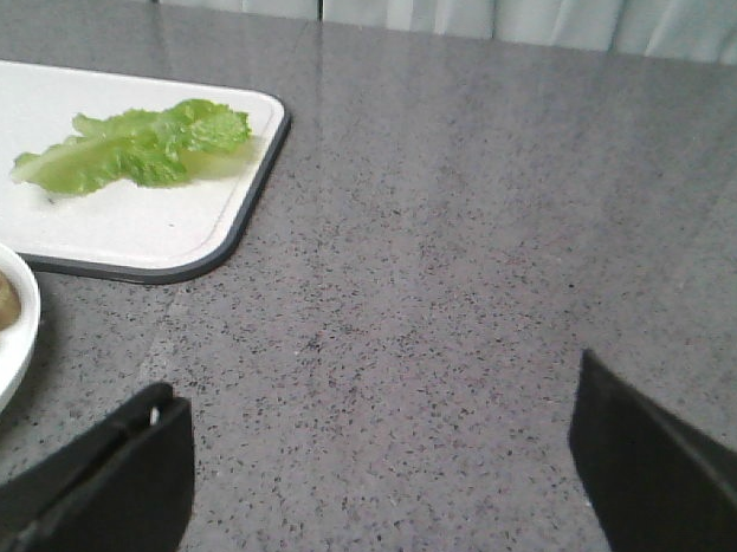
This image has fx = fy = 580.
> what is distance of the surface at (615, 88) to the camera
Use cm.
60.1 cm
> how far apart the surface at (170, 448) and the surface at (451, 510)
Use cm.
18.4 cm
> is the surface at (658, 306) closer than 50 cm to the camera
yes
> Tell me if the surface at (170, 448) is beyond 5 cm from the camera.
yes
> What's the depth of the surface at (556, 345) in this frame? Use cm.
33.4 cm
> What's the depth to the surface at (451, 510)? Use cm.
26.0 cm
